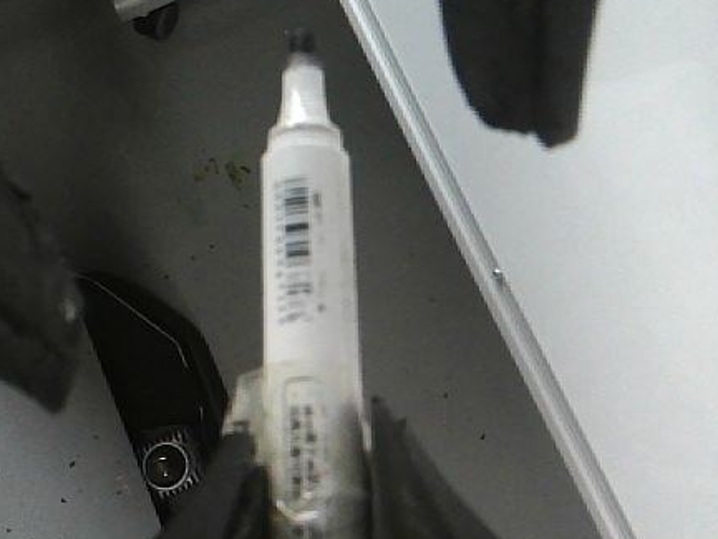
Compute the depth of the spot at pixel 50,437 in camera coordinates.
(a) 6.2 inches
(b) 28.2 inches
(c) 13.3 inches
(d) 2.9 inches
b

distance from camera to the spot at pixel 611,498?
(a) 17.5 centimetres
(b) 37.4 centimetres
b

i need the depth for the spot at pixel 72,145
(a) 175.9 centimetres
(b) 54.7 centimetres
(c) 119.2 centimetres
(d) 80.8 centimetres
c

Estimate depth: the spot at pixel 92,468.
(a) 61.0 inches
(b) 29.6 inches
b

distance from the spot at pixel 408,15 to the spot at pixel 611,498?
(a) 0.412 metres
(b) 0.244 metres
b

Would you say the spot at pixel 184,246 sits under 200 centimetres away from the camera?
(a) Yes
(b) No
a

